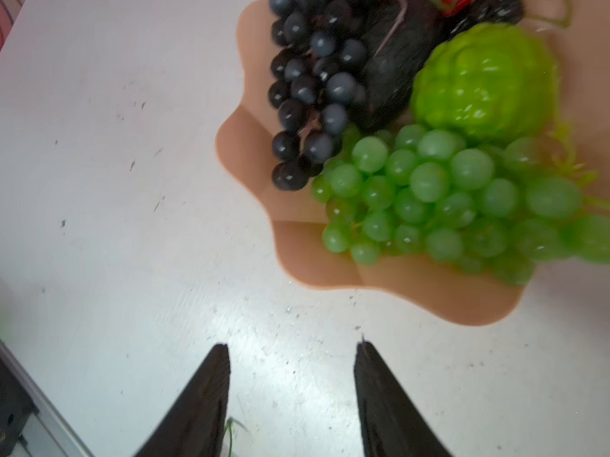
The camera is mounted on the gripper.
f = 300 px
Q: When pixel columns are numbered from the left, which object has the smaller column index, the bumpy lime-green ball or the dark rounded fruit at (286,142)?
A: The dark rounded fruit.
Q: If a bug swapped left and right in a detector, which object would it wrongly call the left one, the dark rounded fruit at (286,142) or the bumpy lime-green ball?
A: The bumpy lime-green ball.
